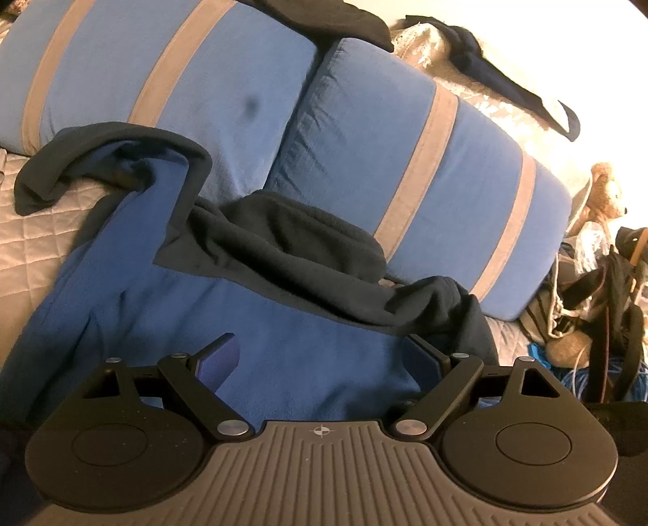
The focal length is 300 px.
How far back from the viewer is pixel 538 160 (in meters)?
0.497

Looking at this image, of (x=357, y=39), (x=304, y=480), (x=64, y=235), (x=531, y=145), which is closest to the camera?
(x=304, y=480)

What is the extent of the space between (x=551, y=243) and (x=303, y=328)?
20.01 inches

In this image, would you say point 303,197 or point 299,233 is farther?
point 303,197

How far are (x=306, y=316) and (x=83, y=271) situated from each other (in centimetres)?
20.6

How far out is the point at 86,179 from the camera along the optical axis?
12.01 inches

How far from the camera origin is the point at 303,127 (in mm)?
352

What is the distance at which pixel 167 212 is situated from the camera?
0.234 meters

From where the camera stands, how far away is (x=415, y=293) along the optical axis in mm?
351

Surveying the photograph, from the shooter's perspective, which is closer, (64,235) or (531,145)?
(64,235)

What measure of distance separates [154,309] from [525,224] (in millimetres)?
551

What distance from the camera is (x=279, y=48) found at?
12.33 inches

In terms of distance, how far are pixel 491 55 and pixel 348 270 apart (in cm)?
46.3

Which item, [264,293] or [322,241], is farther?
[322,241]

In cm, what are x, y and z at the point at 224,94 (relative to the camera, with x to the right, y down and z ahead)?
(-11.6, -21.0, 30.3)

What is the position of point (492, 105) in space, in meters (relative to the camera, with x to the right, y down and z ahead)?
(0.327, -0.315, 0.445)

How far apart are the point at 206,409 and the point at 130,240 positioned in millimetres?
187

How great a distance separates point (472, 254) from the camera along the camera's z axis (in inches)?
17.36

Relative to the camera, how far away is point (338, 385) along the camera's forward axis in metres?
0.251

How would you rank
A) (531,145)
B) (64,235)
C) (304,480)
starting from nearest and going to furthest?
(304,480)
(64,235)
(531,145)

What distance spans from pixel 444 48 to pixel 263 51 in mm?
326

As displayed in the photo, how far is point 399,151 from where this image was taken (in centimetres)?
37.1

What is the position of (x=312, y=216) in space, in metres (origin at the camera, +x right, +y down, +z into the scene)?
(-0.010, -0.060, 0.332)
